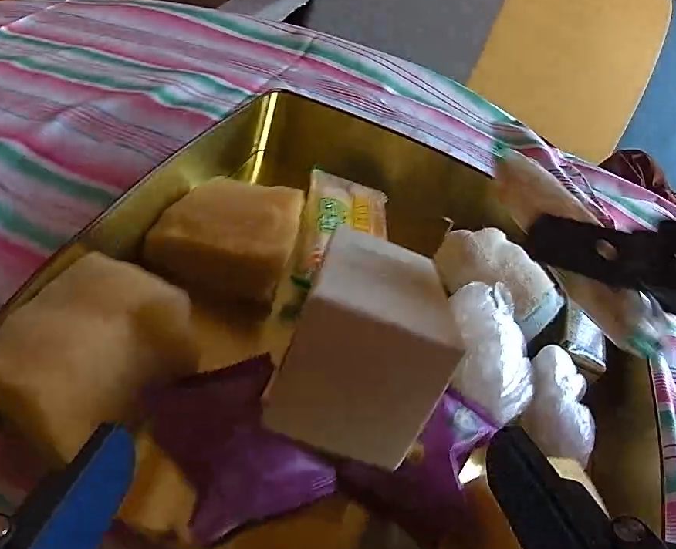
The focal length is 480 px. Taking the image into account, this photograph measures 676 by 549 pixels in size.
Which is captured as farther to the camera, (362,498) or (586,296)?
(362,498)

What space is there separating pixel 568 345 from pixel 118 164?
29.8cm

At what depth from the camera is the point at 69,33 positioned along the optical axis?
0.40m

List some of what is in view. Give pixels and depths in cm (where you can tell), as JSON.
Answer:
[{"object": "gold tin", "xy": [190, 190], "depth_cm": 25.3}, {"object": "beige carton", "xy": [363, 352], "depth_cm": 14.1}, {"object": "yellow packet", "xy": [340, 221]}, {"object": "plastic-wrapped white bundles", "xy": [495, 345], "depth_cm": 21.6}, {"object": "purple wrapper", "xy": [244, 453], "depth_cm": 14.6}]

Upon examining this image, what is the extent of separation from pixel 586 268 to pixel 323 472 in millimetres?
116

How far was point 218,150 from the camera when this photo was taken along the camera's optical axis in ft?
0.88

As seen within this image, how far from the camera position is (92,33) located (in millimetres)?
410

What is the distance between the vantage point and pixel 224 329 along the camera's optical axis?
22.0 cm

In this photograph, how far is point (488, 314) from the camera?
22.8cm

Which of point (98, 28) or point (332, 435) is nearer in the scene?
point (332, 435)

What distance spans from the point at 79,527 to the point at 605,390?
10.89 inches

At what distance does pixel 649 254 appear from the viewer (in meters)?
0.12

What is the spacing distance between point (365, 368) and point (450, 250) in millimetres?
142

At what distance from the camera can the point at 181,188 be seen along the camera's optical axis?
243 millimetres

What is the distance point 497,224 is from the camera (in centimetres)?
32.3

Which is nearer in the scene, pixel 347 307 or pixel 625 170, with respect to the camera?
pixel 347 307

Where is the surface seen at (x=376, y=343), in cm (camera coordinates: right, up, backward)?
(1.2, -2.0, -14.0)

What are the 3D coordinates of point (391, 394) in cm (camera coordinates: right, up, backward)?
(1.7, -3.8, -14.5)
